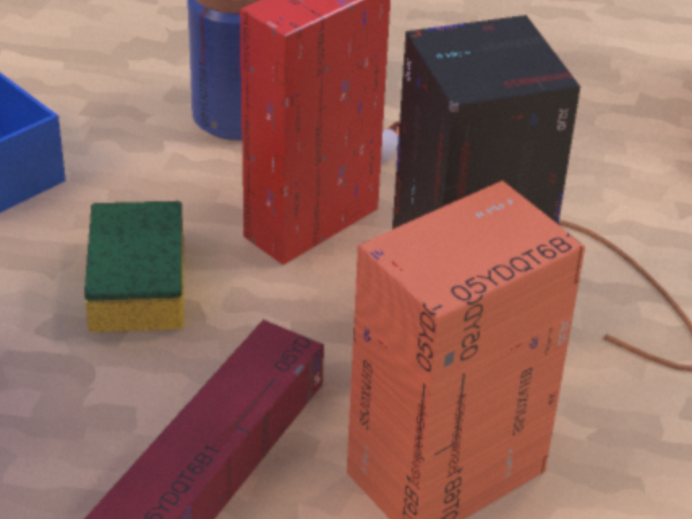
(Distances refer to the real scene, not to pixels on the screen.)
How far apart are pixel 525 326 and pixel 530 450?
107mm

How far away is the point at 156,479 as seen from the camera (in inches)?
31.42

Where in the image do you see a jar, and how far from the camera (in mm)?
[219,34], 1028 mm

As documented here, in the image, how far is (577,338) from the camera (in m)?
0.943

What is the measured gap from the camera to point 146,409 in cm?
88.5

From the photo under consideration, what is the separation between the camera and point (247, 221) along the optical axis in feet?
3.265

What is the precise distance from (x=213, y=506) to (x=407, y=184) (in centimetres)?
22.0

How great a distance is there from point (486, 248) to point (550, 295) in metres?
0.043

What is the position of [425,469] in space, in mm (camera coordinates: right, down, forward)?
(42, 110, 771)

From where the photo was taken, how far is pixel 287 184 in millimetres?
945

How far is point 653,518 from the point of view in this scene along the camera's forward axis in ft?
2.733

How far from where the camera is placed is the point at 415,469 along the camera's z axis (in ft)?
2.552

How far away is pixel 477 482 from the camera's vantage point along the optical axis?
2.669 ft

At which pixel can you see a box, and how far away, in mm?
[196,463], 807 mm

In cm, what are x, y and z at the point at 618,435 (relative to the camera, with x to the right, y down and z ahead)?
(16.3, 10.6, 88.0)
